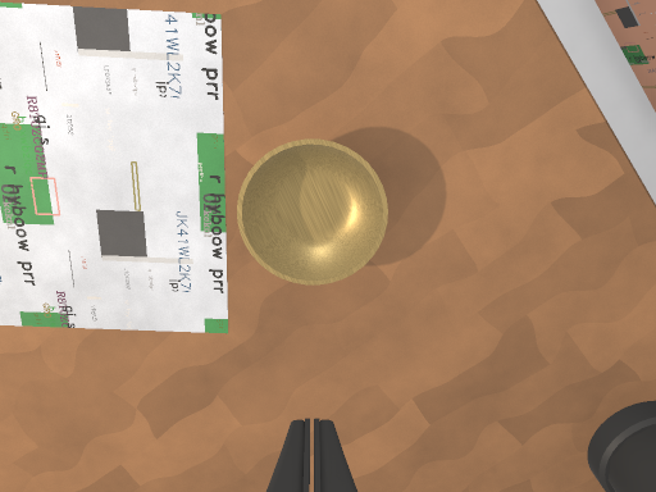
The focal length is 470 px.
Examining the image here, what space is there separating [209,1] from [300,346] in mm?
233

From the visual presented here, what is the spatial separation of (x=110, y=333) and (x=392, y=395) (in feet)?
0.703

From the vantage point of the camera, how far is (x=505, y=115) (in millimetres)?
294

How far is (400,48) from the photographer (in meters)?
0.281

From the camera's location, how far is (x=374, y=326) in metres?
0.342

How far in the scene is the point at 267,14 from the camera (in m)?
0.274

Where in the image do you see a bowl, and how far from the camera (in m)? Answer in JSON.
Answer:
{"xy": [311, 212], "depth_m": 0.309}

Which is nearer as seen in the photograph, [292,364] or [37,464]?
[292,364]

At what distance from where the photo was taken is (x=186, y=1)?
10.68 inches

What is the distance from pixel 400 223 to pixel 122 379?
0.237 metres

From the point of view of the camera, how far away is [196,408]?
0.363 metres

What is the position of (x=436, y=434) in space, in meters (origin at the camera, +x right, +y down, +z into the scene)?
(0.086, 0.150, 0.374)

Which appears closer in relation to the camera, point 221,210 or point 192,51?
point 192,51

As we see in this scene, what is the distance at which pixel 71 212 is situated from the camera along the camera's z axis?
31.1 cm

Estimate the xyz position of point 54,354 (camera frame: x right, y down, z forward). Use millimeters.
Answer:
(-201, 80, 346)

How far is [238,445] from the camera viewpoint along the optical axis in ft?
1.230

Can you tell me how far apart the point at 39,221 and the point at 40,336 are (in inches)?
3.48

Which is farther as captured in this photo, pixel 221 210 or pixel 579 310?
pixel 579 310
